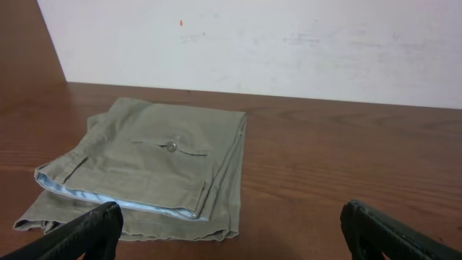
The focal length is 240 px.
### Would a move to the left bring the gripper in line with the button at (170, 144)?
Yes.

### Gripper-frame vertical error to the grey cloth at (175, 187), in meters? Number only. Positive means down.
0.123

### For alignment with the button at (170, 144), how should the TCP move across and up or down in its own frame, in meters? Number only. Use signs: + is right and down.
[-0.099, 0.111]

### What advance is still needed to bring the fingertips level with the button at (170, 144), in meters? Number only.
0.252

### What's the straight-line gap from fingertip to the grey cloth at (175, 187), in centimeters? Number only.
21.7

